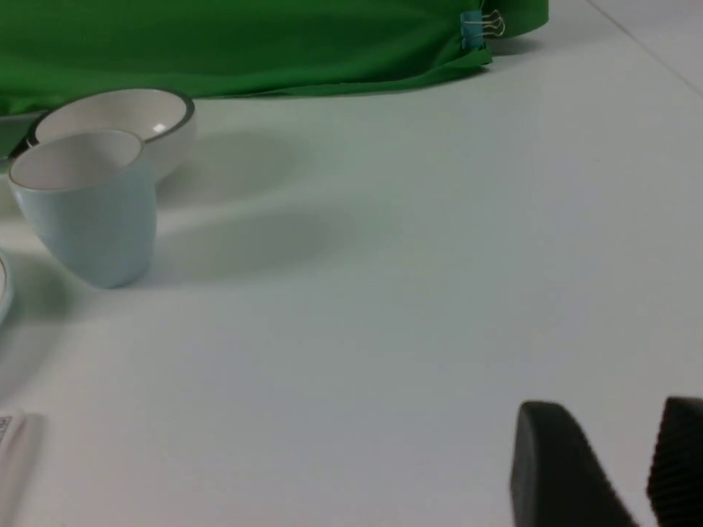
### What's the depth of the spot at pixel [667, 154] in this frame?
484 millimetres

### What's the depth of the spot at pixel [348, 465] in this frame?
283 millimetres

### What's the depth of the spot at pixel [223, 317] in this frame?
371 millimetres

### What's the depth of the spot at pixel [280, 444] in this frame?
295 millimetres

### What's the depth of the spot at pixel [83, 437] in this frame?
309 millimetres

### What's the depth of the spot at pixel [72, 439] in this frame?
309 millimetres

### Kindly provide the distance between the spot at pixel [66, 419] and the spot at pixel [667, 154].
430 millimetres

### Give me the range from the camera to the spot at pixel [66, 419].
319 millimetres

